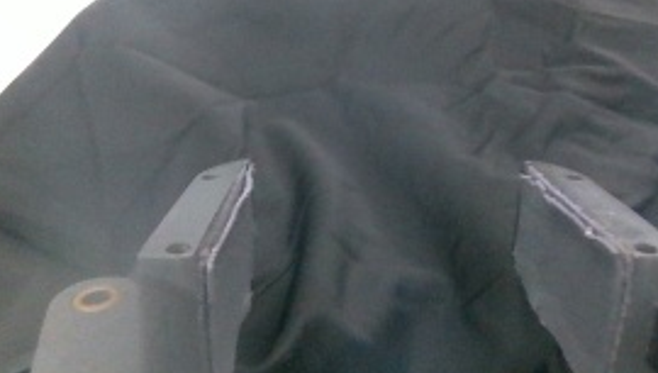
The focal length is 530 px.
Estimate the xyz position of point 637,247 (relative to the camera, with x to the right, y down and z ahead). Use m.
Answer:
(0.042, 0.008, 0.071)

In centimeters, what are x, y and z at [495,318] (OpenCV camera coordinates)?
(3.9, 3.0, 12.3)

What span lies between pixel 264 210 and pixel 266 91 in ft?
0.152

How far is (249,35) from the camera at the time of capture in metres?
0.186

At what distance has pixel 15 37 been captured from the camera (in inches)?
7.83

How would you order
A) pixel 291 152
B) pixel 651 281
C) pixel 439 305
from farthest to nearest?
pixel 291 152 → pixel 439 305 → pixel 651 281

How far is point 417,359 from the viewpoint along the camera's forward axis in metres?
0.117

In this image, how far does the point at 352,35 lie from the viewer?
7.27 inches

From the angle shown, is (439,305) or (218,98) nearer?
(439,305)

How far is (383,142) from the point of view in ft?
0.542

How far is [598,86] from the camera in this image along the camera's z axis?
0.169 metres

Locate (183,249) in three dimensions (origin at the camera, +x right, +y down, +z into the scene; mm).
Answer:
(-20, 9, 74)

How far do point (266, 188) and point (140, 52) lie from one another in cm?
7.1

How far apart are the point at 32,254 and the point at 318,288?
81 millimetres

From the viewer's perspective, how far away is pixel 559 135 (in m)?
0.163

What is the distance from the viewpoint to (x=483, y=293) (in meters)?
0.130

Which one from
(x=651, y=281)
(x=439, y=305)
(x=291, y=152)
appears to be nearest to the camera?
(x=651, y=281)

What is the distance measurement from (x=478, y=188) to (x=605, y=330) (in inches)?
3.01

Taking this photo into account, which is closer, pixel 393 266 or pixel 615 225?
pixel 615 225

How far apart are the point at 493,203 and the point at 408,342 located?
4.7cm

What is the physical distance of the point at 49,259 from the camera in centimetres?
14.6

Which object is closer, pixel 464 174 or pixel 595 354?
pixel 595 354

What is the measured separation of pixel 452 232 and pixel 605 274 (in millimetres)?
72
